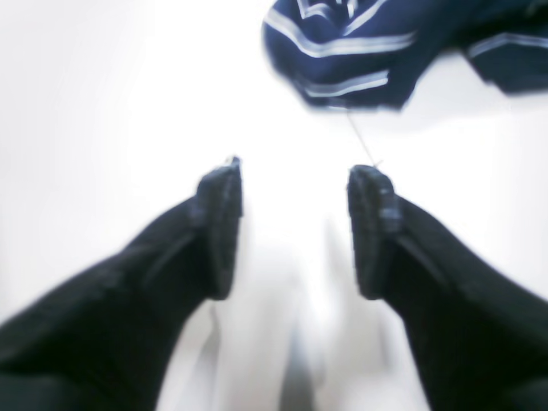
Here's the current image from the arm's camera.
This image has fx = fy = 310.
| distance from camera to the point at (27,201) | 25 centimeters |
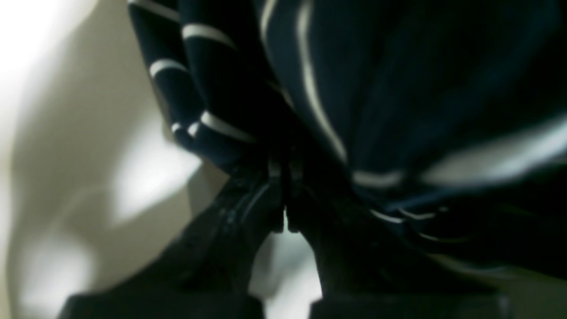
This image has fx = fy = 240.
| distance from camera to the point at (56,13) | 8 centimeters |
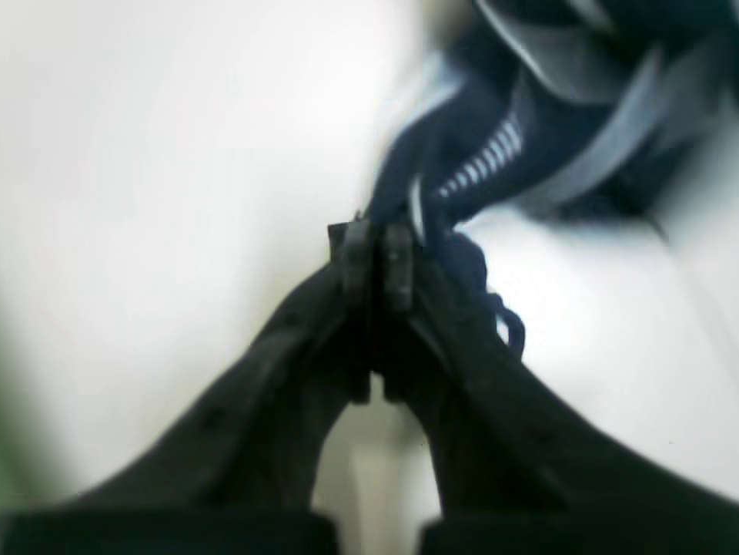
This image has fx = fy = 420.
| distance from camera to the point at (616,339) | 15 centimeters |
